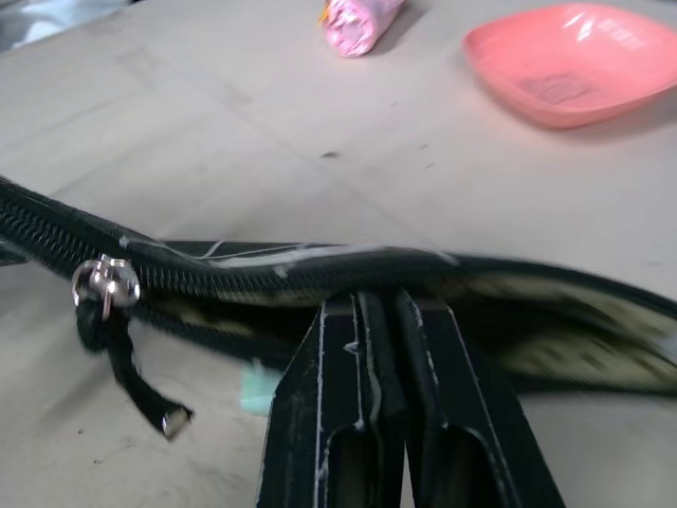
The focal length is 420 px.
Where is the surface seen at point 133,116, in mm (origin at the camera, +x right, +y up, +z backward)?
(-177, 122, -367)

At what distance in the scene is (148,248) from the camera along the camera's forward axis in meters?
0.101

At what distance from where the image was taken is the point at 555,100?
0.983 ft

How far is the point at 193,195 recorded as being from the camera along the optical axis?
290 millimetres

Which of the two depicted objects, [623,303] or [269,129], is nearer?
[623,303]

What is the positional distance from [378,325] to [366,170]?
0.226m

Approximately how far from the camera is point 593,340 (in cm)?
10.7

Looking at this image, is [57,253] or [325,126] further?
[325,126]

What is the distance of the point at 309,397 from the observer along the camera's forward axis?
0.200 ft

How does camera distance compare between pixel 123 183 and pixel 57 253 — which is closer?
pixel 57 253

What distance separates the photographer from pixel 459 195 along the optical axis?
0.868 feet

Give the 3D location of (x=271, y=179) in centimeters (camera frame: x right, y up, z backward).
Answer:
(-4.4, 5.2, -29.3)

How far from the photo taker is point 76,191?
0.306 meters

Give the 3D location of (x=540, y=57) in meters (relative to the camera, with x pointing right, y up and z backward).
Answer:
(0.163, 0.155, -0.327)

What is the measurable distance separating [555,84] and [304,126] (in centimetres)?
19.3

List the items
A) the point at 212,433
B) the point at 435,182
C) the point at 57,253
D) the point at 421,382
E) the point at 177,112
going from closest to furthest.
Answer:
the point at 421,382, the point at 57,253, the point at 212,433, the point at 435,182, the point at 177,112

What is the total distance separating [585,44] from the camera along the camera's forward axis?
12.75 inches

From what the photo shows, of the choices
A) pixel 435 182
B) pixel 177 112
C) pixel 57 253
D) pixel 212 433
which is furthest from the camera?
pixel 177 112

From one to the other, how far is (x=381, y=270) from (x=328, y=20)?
1.141 ft

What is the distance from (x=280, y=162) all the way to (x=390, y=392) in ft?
0.858

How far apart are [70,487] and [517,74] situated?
0.377 m

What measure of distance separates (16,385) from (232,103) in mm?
261

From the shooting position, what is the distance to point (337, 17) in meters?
0.359
